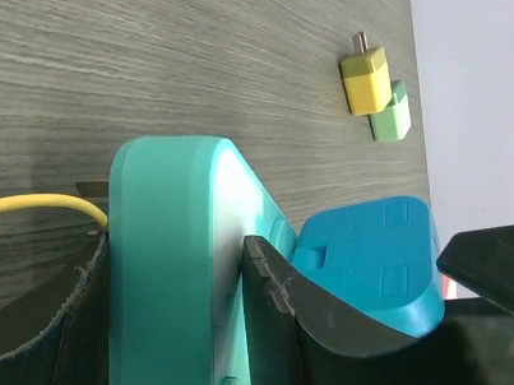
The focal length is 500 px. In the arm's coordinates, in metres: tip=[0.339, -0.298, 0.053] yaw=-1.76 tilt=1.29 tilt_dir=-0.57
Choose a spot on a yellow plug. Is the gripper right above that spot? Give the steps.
Yellow plug: pixel (366, 79)
Where the gripper would land: (182, 248)
Error right in the picture ≈ 0.239 m
Error up in the picture ≈ 0.147 m
Picture right, in the arm's axes = (cos(yaw), sin(yaw)) = (cos(-1.76), sin(-1.76)) = (-0.188, -0.982)
Picture up, in the arm's axes = (-sin(yaw), cos(yaw)) = (0.982, -0.188)
Move = error right × picture right + error up × picture up = 0.239 × (-0.188, -0.982) + 0.147 × (0.982, -0.188) = (0.099, -0.262) m
Target = tip + move = (0.339, -0.298) + (0.099, -0.262) = (0.438, -0.560) m
Distance to move = √(0.099² + (-0.262)²) = 0.280 m
Lined up (within 0.02 m)? 0.280 ≥ 0.02, so no
